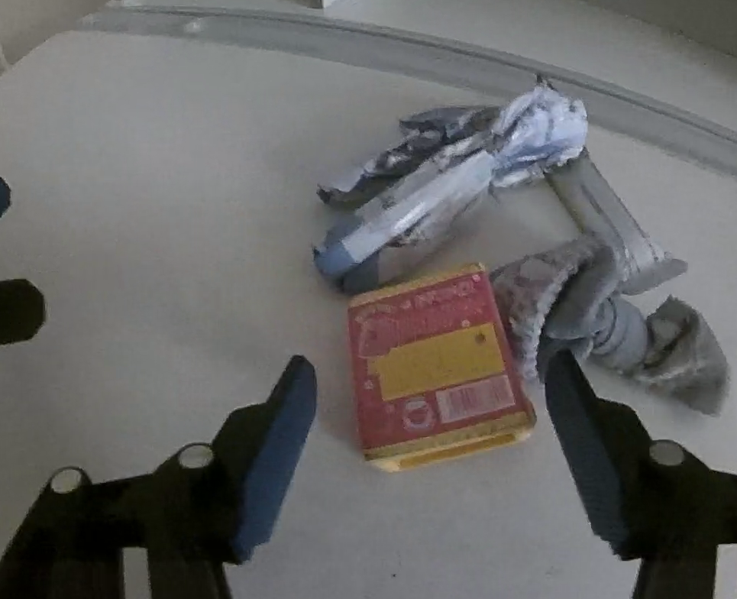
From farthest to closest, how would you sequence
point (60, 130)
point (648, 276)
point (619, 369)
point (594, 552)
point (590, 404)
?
point (60, 130), point (648, 276), point (619, 369), point (594, 552), point (590, 404)

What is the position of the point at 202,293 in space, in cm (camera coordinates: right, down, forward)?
(-6.1, -0.1, 16.4)

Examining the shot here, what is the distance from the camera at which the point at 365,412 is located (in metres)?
0.119

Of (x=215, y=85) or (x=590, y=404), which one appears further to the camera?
(x=215, y=85)

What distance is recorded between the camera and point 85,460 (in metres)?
0.130

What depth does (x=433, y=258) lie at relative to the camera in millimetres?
167

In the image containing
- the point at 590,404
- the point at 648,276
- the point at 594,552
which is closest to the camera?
the point at 590,404

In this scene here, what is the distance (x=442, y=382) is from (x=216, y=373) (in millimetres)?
75

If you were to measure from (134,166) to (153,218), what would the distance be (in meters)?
0.044

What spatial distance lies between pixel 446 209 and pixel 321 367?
2.61 inches

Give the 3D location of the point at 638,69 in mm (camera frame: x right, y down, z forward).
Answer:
(178, -152, 247)

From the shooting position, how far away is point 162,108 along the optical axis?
234 millimetres

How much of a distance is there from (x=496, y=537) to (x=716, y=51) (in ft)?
1.355

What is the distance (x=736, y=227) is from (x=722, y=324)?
0.207ft

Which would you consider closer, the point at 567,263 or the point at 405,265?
the point at 567,263

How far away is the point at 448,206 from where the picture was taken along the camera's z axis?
0.507 ft

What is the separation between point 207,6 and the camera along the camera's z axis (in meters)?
0.315

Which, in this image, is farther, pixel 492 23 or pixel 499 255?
pixel 492 23

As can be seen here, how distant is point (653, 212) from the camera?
0.576 ft

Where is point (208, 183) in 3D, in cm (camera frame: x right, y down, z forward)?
(-7.2, -4.9, 19.6)

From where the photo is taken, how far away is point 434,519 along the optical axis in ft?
0.390

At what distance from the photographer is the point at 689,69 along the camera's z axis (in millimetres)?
253

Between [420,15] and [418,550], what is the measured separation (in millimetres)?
316
